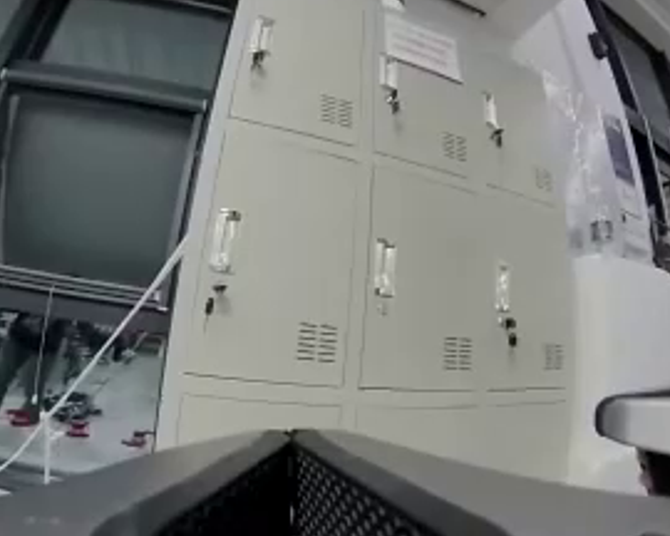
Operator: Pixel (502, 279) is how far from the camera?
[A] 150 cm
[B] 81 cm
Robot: B
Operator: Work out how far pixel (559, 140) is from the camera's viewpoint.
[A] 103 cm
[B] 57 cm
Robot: A
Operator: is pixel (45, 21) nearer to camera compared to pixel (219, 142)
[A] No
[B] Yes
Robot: A
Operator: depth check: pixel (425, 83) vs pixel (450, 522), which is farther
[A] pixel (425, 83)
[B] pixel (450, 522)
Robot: A
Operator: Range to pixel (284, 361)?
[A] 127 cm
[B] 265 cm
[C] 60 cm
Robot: C
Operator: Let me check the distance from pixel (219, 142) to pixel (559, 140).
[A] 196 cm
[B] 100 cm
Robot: B
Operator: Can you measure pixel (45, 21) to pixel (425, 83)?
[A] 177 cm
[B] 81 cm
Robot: A
